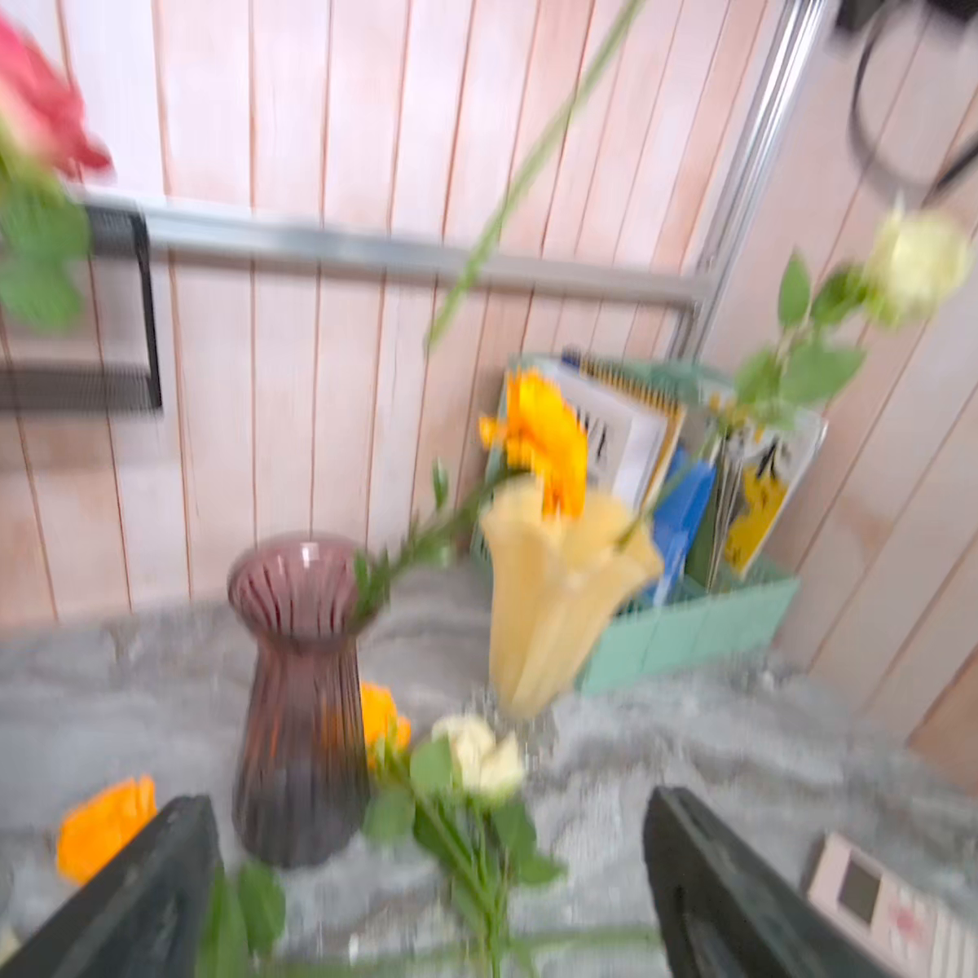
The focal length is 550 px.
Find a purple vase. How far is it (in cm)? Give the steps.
Position in the image: (300, 703)
Endpoints: (294, 534), (303, 866)
Apparent size = sqrt((303 - 294)^2 + (866 - 534)^2) = 332 px
Actual size ≈ 22.0 cm
Depth = focal length * actual size / apparent size = 550 * 22.0 / 332 = 36.4 cm
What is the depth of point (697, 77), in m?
0.653
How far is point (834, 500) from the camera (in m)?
0.672
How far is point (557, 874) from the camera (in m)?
0.387
